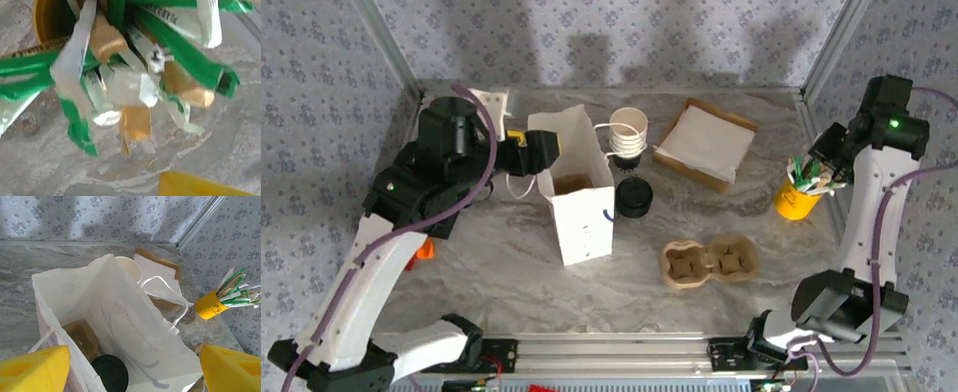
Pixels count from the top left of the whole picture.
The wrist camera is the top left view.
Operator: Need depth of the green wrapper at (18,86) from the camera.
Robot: About 0.176 m
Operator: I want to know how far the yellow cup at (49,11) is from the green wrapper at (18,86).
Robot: About 0.094 m
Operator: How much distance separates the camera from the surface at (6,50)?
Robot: About 0.359 m
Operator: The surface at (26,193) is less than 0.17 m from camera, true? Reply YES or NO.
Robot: NO
